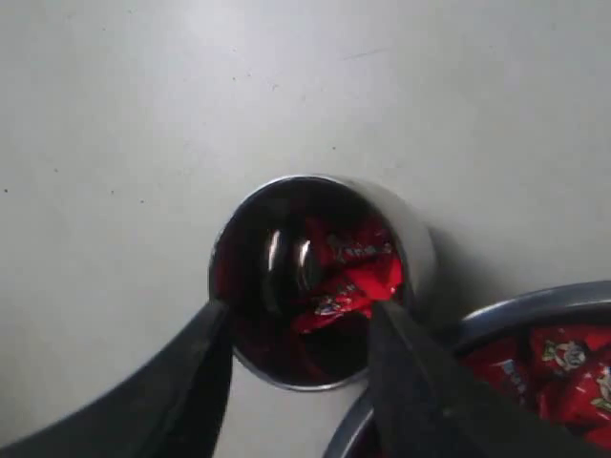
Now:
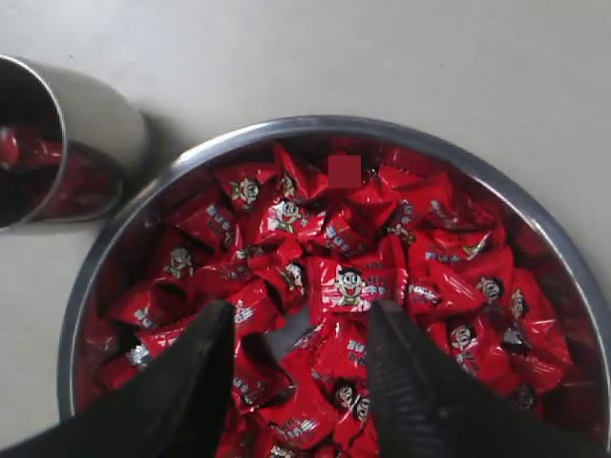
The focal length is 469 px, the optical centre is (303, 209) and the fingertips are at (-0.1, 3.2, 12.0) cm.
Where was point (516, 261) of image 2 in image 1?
out of view
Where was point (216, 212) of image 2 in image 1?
[513, 371]
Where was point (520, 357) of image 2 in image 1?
out of view
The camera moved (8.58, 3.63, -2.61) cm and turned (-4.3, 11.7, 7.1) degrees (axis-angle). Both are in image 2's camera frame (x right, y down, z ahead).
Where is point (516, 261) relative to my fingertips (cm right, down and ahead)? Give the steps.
In image 1: out of view, so can't triangulate
Depth ≈ 20.1 cm
Right of the camera = (x - centre x) × depth / focal length = (516 - 303) × 20.1 / 469 = 9.1 cm
Down from the camera = (y - centre y) × depth / focal length = (261 - 209) × 20.1 / 469 = 2.2 cm
From the fingertips = (right, down, depth) - fingertips = (9.1, 2.2, 20.1) - (-0.1, 3.2, 12.0) = (9.2, -1.0, 8.1) cm
If I closed now, would that point be between the fingertips? no
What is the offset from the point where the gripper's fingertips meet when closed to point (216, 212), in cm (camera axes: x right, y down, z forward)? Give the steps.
In image 1: (513, 371)
Lens distortion: small
Without the rotation = (513, 371) rotated by (4.3, -11.7, -7.1) degrees = (418, 304)
Disparity in x = 418 - 216 = 202 px
Pixels from centre = 418 - 303 = 115 px
Depth = (focal length × move right - pixels from centre × move ahead) / disparity = (469 × 8.58 - 115 × (-2.61)) / 202 = (4024.02 - (-300.15)) / 202 = 4324.17 / 202 = 21.4 cm
Right of the camera = (x - centre x) × depth / focal length = (216 - 303) × 21.4 / 469 = -4.0 cm
Down from the camera = (y - centre y) × depth / focal length = (212 - 209) × 21.4 / 469 = 0.1 cm
From the fingertips = (right, down, depth) - fingertips = (-4.0, 0.1, 21.4) - (-0.1, 3.2, 12.0) = (-3.9, -3.1, 9.4) cm
If I closed now, would that point be between the fingertips? no
